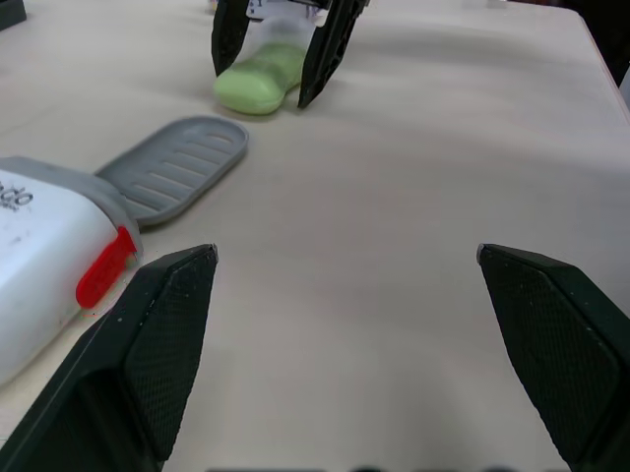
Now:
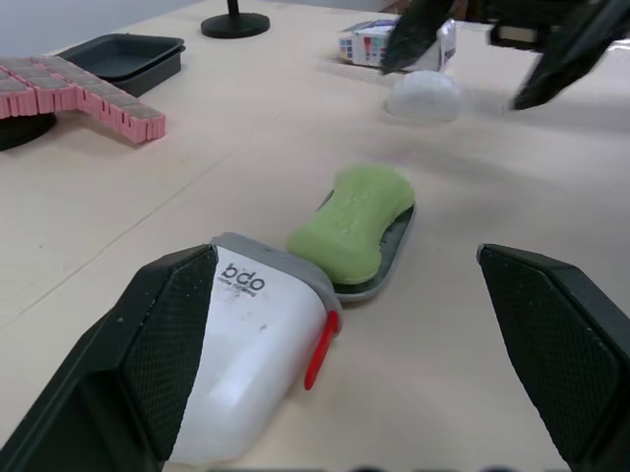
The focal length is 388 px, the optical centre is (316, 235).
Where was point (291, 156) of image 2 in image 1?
[135, 100]
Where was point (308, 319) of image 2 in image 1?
[86, 233]
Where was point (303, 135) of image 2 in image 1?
[153, 80]
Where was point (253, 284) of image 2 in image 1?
[19, 200]
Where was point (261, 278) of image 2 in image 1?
[30, 193]
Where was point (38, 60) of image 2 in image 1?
out of view
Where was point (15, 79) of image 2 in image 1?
out of view
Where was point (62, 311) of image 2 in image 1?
out of view
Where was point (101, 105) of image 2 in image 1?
out of view
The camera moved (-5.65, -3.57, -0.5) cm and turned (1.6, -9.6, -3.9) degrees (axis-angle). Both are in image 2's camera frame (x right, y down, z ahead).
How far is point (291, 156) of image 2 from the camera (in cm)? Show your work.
Same point in image 1: (135, 100)
Lens distortion: small
Without the rotation = (135, 100) rotated by (-1.6, 9.6, 3.9) degrees = (219, 110)
Disparity in x = 219 − 291 = -72 px
Pixels from centre = 219 − 316 = -97 px
Depth = (focal length × move right − pixels from centre × move ahead) ÷ disparity = (388 × (-5.65) − (-97) × (-0.5)) ÷ (-72) = (-2192.2 − 48.5) ÷ (-72) = -2240.7 ÷ (-72) = 31.1 cm
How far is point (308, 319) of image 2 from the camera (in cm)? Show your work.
Same point in image 1: (86, 233)
Lens distortion: small
Without the rotation = (86, 233) rotated by (-1.6, 9.6, 3.9) degrees = (167, 231)
Disparity in x = 167 − 308 = -141 px
Pixels from centre = 167 − 316 = -149 px
Depth = (focal length × move right − pixels from centre × move ahead) ÷ disparity = (388 × (-5.65) − (-149) × (-0.5)) ÷ (-141) = (-2192.2 − 74.5) ÷ (-141) = -2266.7 ÷ (-141) = 16.1 cm
